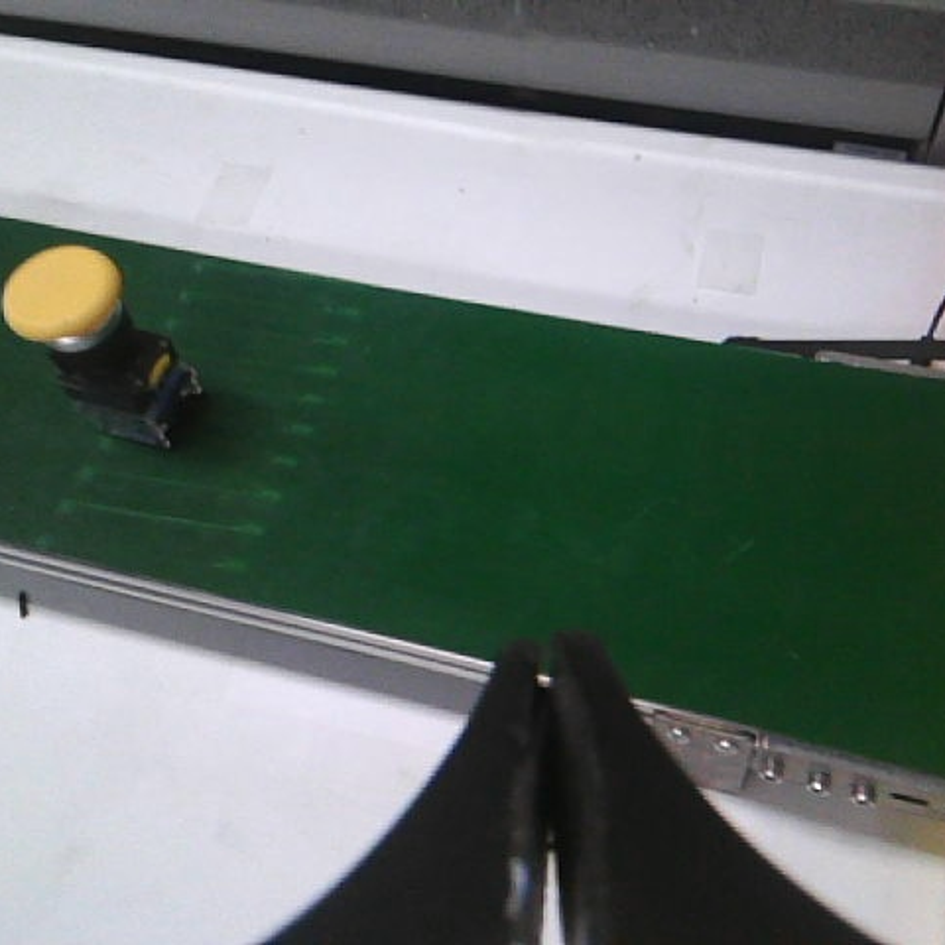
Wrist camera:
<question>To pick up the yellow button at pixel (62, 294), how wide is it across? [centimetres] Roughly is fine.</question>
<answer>4 centimetres</answer>
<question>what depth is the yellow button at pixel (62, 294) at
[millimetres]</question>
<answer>328 millimetres</answer>
